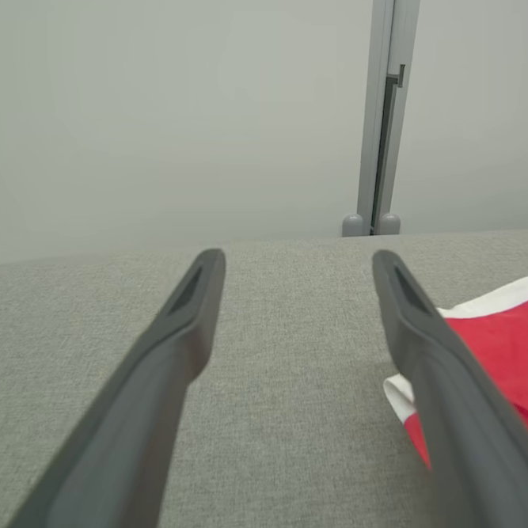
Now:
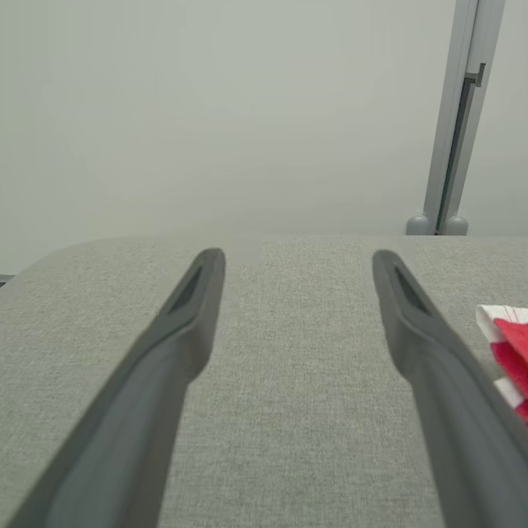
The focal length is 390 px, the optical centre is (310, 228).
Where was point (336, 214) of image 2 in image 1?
[272, 219]
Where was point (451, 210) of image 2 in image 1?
[384, 209]
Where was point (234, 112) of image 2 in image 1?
[157, 118]
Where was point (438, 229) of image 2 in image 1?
[373, 227]
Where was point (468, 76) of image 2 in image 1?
[389, 77]
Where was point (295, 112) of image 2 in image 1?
[221, 117]
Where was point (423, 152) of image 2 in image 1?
[353, 153]
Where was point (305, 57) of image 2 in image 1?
[226, 61]
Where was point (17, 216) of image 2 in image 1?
out of view
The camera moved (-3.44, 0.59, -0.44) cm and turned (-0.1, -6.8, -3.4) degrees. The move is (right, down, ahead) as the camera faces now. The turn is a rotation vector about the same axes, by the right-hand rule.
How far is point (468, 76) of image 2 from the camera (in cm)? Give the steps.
In image 1: (389, 77)
Lens distortion: small
Without the rotation = (389, 77) rotated by (0.1, 6.8, 3.4) degrees = (448, 78)
Disparity in x = 448 - 468 = -20 px
Pixels from centre = 448 - 310 = 138 px
Depth = (focal length × move right - pixels from centre × move ahead) / disparity = (390 × (-3.44) - 138 × (-0.44)) / (-20) = (-1341.6 - (-60.72)) / (-20) = -1280.88 / (-20) = 64.0 cm
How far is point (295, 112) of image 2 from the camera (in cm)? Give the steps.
In image 1: (221, 117)
Lens distortion: small
Without the rotation = (221, 117) rotated by (0.1, 6.8, 3.4) degrees = (275, 115)
Disparity in x = 275 - 295 = -20 px
Pixels from centre = 275 - 310 = -35 px
Depth = (focal length × move right - pixels from centre × move ahead) / disparity = (390 × (-3.44) - (-35) × (-0.44)) / (-20) = (-1341.6 - 15.4) / (-20) = -1357 / (-20) = 67.8 cm
